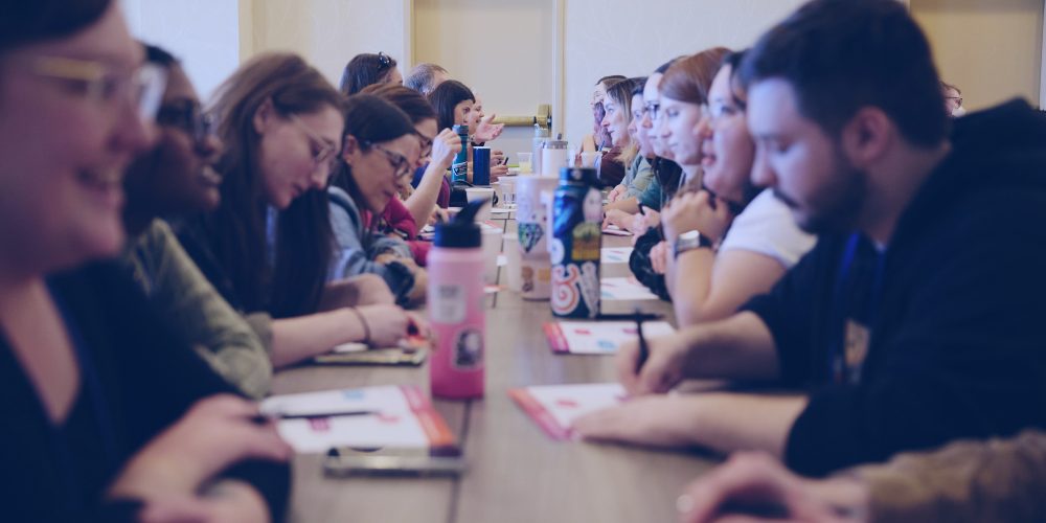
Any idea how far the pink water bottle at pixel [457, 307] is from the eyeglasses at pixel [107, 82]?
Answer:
Taking depth into account, the pink water bottle at pixel [457, 307] and the eyeglasses at pixel [107, 82] are 0.62 m apart.
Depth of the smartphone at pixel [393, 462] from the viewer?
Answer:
As far as I can tell, the smartphone at pixel [393, 462] is 1.65 m from the camera.
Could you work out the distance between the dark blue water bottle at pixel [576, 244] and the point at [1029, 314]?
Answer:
The estimated distance from the point at [1029, 314] to the dark blue water bottle at pixel [576, 244] is 1.00 m.
